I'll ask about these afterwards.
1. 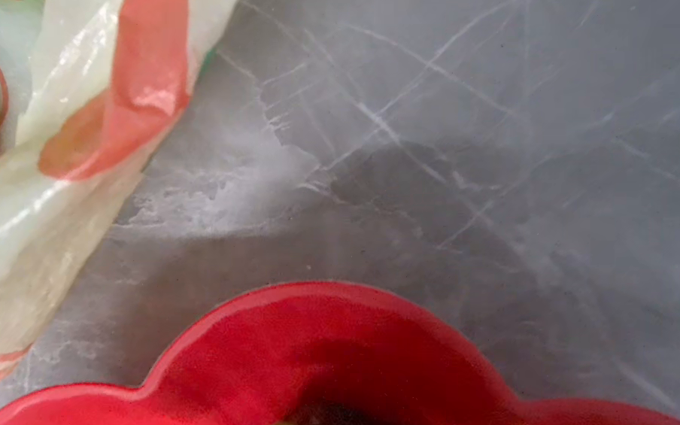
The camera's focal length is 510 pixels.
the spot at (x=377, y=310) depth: 11.1 cm.
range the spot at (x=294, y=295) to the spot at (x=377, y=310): 1.8 cm.
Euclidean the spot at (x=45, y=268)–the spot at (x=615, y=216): 15.0 cm.
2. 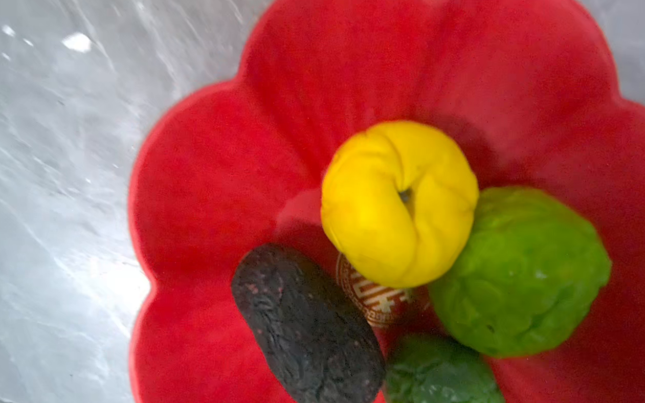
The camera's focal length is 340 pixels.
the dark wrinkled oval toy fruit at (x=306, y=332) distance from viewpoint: 14.1 cm.
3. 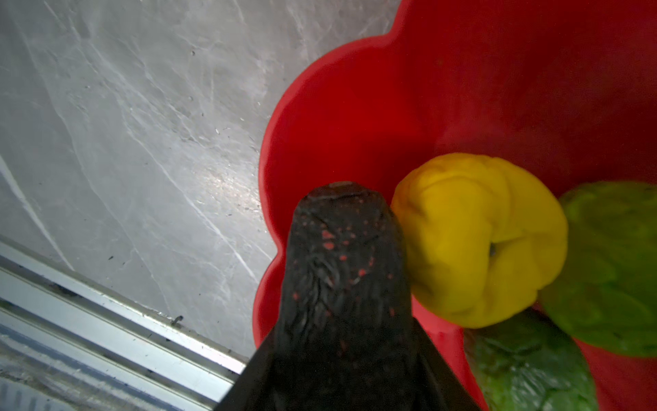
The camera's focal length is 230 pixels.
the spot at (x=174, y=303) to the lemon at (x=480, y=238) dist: 19.2 cm.
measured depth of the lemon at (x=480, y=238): 7.4 cm.
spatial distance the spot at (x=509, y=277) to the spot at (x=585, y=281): 4.6 cm.
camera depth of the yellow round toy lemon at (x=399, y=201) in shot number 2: 13.1 cm.
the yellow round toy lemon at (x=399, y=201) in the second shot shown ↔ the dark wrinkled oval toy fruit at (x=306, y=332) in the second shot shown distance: 6.3 cm.
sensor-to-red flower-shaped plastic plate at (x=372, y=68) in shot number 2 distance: 17.1 cm.
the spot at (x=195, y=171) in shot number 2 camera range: 15.1 cm.
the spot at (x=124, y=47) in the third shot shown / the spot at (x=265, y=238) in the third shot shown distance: 12.7 cm.
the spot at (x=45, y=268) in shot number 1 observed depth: 9.3 cm.
